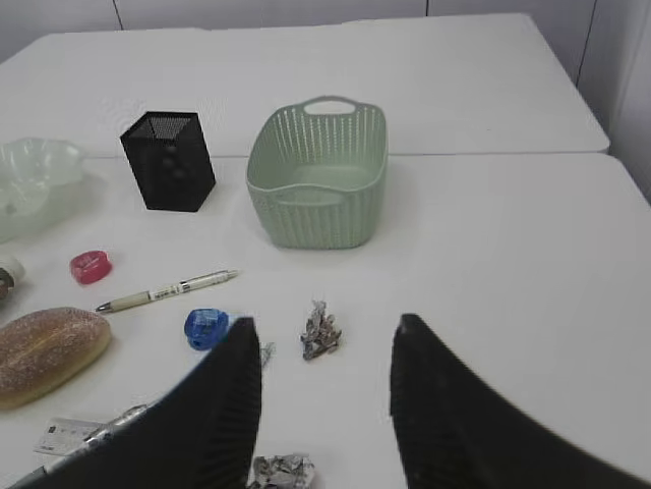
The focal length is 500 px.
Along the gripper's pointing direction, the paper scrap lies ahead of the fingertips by 28.1 cm.
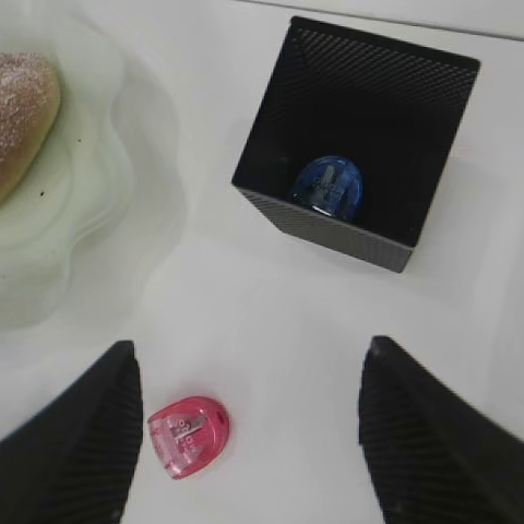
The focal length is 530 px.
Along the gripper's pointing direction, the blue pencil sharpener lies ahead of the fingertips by 16.4 cm.
